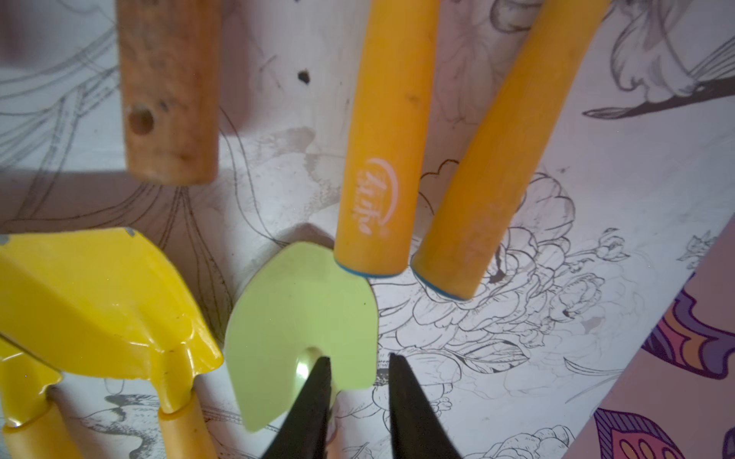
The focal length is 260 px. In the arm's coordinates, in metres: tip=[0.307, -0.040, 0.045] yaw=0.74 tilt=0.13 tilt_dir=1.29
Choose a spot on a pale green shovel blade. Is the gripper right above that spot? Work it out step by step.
Pale green shovel blade: at (302, 313)
Spot straight below the gripper: (355, 307)
Error right in the picture ~ -0.025 m
Error up in the picture ~ 0.000 m
Picture right, in the arm's axes = (cos(yaw), sin(yaw)) = (cos(0.74), sin(0.74)) = (0.738, 0.674)
Picture up, in the arm's axes = (-sin(yaw), cos(yaw)) = (-0.674, 0.738)
Move = error right * picture right + error up * picture up = -0.025 * (0.738, 0.674) + 0.000 * (-0.674, 0.738) = (-0.018, -0.017) m
Goal = tip + move = (0.307, -0.040) + (-0.018, -0.017) = (0.289, -0.057) m
Length of the move = sqrt((-0.018)**2 + (-0.017)**2) = 0.025 m
Lined up (within 0.02 m)? 0.025 >= 0.02, so no
